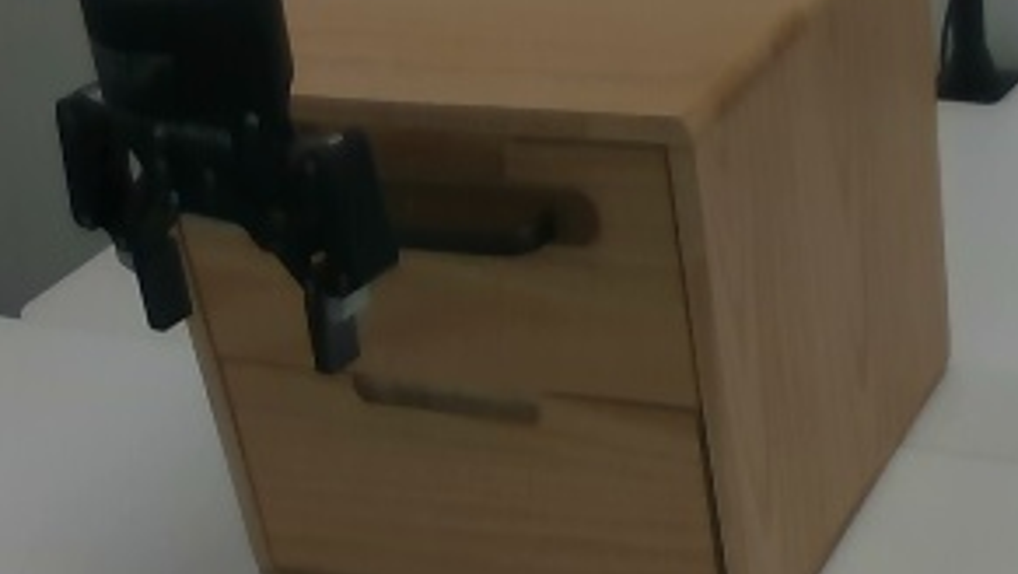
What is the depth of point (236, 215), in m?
0.836
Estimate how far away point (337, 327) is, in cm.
85.5
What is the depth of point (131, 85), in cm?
79.8
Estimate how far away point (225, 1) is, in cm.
78.4
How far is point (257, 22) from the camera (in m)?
0.798
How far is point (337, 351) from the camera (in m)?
0.862
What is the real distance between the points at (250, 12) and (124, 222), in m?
0.129
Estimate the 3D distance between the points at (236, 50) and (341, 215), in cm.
7.2
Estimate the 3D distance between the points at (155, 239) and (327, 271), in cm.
10.0
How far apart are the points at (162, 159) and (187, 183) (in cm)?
1.6
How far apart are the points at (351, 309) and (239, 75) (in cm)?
10.6
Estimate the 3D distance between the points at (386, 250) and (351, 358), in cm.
5.3
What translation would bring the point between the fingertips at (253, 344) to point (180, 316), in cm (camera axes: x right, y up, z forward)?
-3.6, 1.4, 2.1
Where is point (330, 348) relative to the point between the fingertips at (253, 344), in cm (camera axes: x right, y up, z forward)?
3.8, -0.4, -3.5
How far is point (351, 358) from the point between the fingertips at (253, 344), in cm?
5.5
